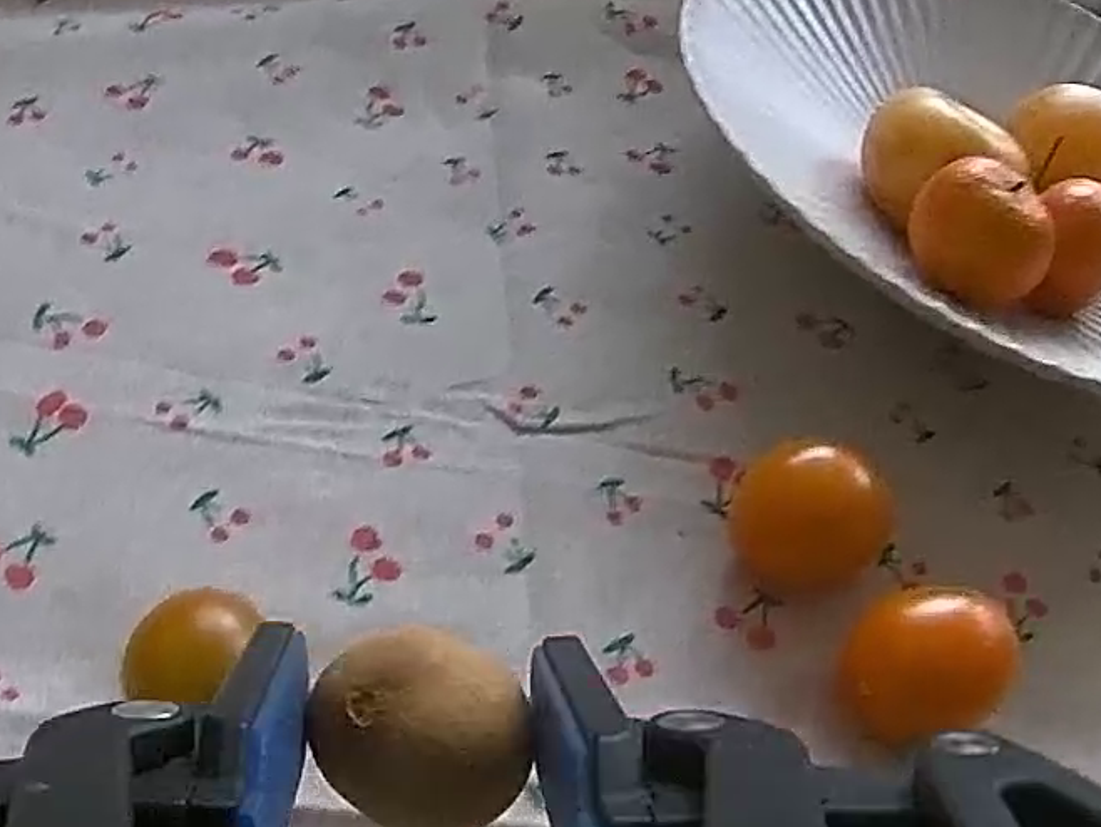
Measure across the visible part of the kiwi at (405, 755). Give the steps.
Physical span ≈ 2.3 cm
Edge pixels: (368, 815), (474, 647)
Apparent span = √((474 − 368)² + (815 − 647)²) = 199 px
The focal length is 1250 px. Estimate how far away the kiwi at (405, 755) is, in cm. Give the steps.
Depth = focal length × physical span ÷ apparent span = 1250 × 2.3 ÷ 199 = 14.4 cm
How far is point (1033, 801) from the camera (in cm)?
8.4
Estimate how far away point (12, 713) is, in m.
0.217
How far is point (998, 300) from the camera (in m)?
0.284
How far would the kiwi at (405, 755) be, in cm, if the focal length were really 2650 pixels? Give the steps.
Depth = focal length × physical span ÷ apparent span = 2650 × 2.3 ÷ 199 = 30.6 cm
